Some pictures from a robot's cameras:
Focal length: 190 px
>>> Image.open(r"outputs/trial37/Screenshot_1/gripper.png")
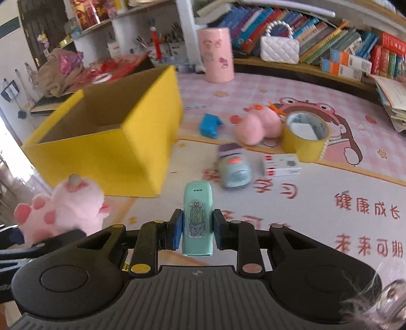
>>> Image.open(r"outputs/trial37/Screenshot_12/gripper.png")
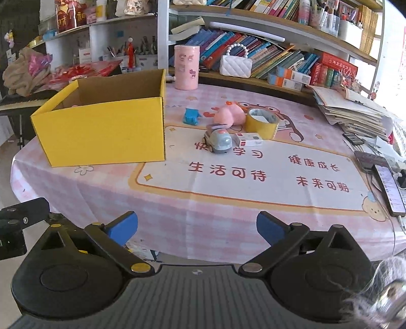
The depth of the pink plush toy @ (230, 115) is 405 millimetres.
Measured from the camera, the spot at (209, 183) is 298 millimetres away.
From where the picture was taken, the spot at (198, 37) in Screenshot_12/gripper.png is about 657 millimetres away.
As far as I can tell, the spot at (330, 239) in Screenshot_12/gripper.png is 64 millimetres from the camera.
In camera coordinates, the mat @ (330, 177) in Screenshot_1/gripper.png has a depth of 231 millimetres.
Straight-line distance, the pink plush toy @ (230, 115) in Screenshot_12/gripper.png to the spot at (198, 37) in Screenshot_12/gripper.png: 500 millimetres.
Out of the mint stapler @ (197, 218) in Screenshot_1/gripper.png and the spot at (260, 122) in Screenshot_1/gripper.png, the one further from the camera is the spot at (260, 122) in Screenshot_1/gripper.png.
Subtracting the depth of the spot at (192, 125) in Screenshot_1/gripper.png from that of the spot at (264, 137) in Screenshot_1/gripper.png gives -58 millimetres.
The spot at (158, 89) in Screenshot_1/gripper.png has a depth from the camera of 254 millimetres.
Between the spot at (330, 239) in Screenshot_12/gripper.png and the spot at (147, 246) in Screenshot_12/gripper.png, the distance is 346 millimetres.
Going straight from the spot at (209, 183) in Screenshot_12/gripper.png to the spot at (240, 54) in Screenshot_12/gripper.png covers 618 millimetres.
